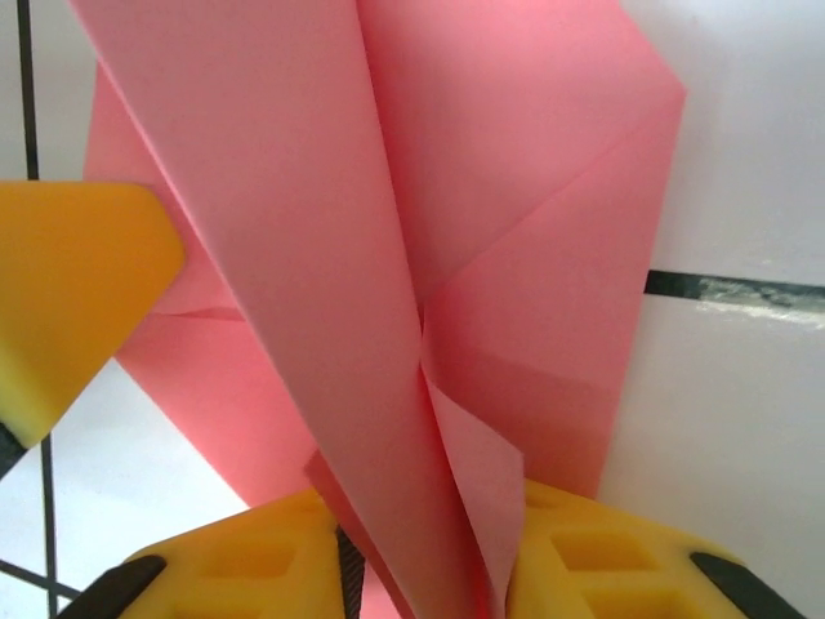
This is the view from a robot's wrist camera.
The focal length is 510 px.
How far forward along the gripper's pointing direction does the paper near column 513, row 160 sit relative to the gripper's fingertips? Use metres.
0.016m
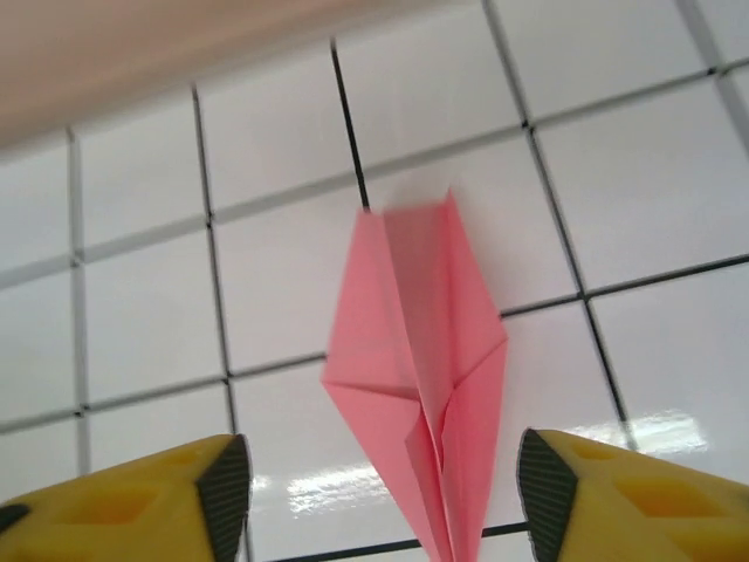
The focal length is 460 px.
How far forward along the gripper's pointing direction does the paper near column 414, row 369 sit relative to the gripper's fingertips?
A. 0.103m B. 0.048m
A.
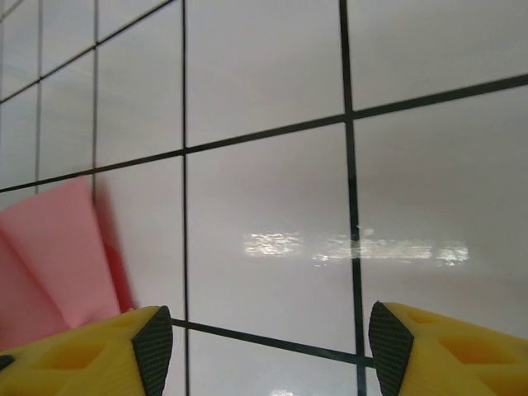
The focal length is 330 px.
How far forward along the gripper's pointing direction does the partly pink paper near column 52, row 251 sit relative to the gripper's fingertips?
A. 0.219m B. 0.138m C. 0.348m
B.
